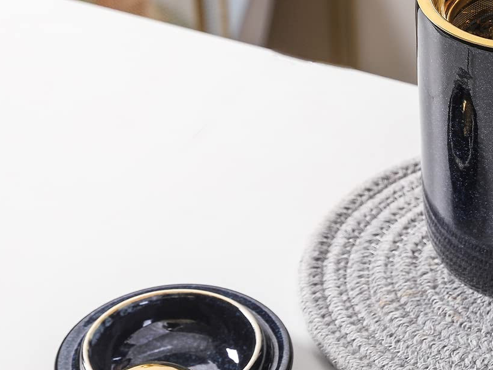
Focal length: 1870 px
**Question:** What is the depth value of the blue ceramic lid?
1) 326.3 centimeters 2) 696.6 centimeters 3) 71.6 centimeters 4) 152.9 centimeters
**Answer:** 3) 71.6 centimeters

